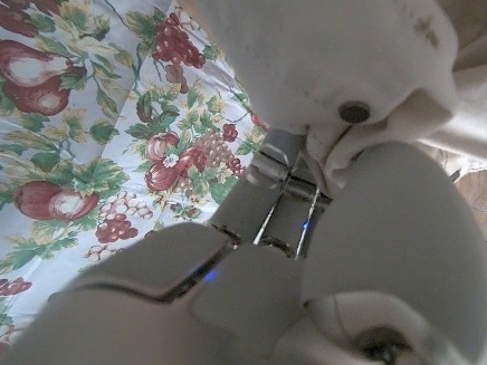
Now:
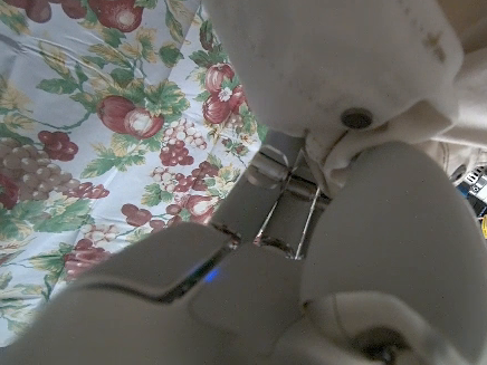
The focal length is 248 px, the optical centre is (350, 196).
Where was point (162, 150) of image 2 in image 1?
[99, 227]
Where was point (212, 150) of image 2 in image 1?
[160, 217]
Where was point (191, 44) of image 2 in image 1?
[127, 118]
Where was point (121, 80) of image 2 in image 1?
[44, 165]
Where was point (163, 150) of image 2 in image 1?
[100, 227]
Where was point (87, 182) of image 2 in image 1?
[1, 279]
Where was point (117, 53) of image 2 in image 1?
[39, 137]
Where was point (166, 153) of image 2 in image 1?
[104, 229]
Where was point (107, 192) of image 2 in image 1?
[29, 284]
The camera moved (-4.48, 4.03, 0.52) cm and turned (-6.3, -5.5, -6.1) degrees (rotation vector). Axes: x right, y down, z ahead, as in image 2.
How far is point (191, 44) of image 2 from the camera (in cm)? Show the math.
Match in image 1: (127, 118)
Lens distortion: small, but non-square pixels can throw off triangulation
Depth: about 44.5 cm
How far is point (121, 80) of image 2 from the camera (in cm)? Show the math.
Match in image 1: (44, 165)
Lens distortion: small, but non-square pixels can throw off triangulation
Depth: about 41.1 cm
